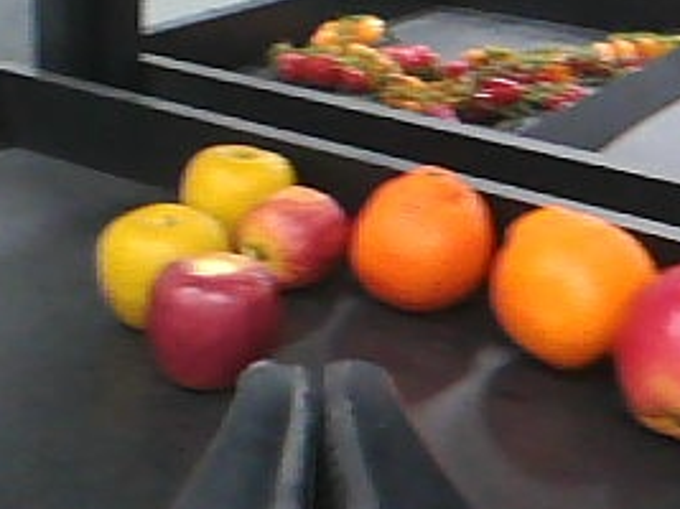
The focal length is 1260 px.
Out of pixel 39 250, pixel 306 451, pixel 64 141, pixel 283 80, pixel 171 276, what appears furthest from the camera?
pixel 283 80

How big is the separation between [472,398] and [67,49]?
591 mm

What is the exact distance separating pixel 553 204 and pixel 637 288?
115 mm

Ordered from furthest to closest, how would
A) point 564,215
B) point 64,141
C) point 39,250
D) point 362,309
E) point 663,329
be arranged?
point 64,141
point 39,250
point 362,309
point 564,215
point 663,329

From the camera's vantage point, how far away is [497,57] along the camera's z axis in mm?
1435

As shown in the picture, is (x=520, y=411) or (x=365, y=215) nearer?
(x=520, y=411)

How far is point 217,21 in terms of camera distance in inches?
53.78

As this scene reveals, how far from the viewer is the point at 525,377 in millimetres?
716

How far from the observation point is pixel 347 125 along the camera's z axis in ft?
3.15

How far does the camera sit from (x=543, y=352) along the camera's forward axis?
709 mm

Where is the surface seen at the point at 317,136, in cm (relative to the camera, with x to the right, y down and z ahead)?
(-1.9, -9.3, 98.2)

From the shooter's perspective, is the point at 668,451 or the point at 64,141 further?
the point at 64,141

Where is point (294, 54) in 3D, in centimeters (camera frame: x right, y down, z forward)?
(-5.2, -21.8, 136.3)

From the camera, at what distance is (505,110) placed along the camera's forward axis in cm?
126.4

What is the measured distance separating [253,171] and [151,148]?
248 mm

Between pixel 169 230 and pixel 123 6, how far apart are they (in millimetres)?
465

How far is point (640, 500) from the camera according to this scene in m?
0.61

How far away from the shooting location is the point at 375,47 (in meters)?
1.51

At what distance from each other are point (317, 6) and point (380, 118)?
2.001ft

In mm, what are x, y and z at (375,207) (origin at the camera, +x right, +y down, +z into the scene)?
(21, -29, 771)

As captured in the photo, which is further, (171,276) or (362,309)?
(362,309)

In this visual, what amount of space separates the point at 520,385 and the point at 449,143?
25.5 centimetres

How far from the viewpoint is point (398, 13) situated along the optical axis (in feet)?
5.46
